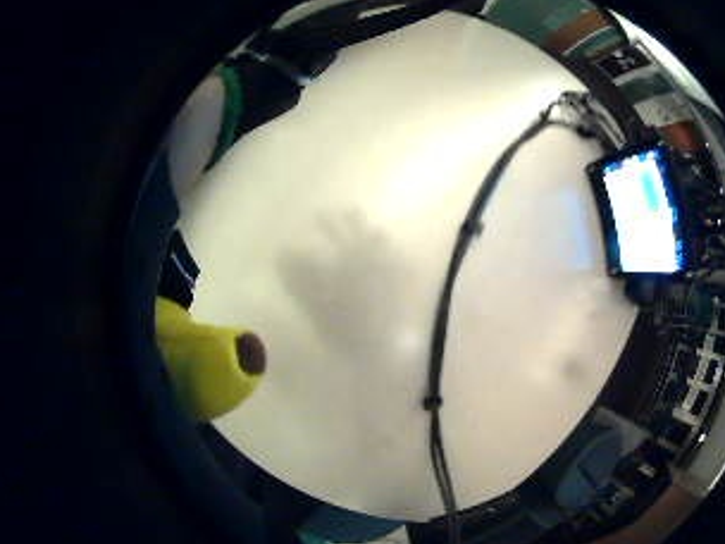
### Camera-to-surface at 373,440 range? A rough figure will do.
5 in

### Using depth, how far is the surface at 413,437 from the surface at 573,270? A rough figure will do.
8 in

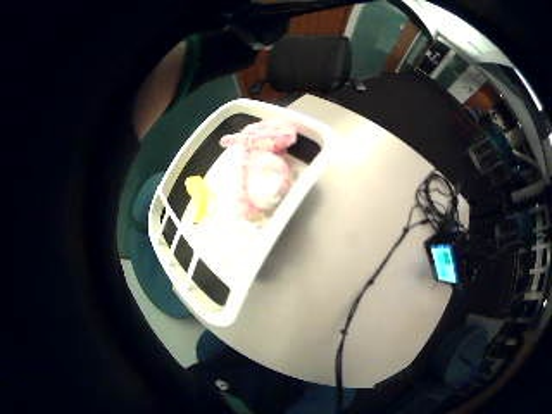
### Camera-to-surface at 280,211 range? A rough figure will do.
6 in

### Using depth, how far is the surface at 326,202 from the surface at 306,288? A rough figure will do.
8 in

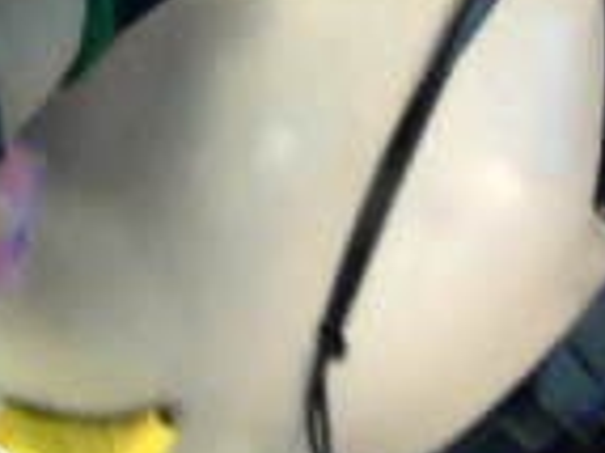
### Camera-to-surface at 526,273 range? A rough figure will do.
7 in

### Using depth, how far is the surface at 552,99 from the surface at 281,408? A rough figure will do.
8 in

